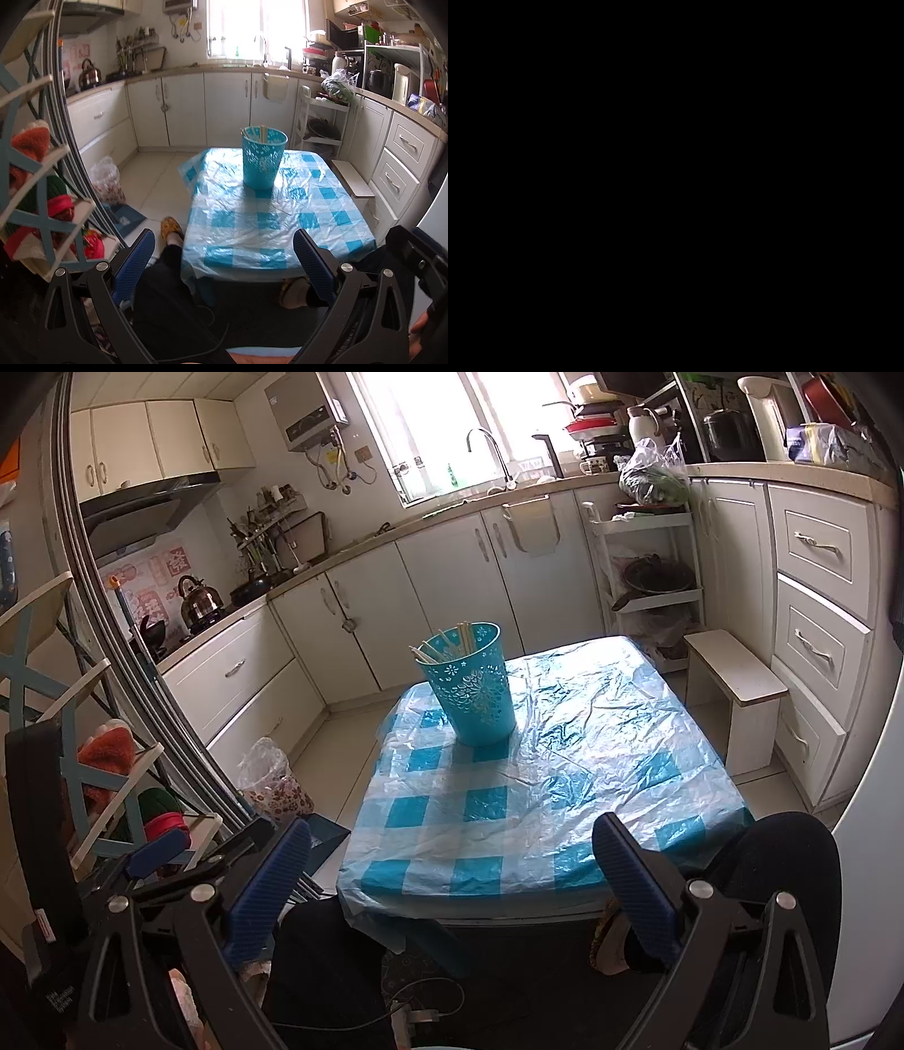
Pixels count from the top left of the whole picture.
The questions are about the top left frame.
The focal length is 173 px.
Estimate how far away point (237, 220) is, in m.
0.423
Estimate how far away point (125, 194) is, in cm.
116.2
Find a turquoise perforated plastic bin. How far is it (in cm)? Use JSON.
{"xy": [263, 158], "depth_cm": 44.3}
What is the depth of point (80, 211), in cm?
32.5
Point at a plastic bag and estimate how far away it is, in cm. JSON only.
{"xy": [106, 182], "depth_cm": 88.8}
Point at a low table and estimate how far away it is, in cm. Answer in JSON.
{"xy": [280, 230], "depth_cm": 39.3}
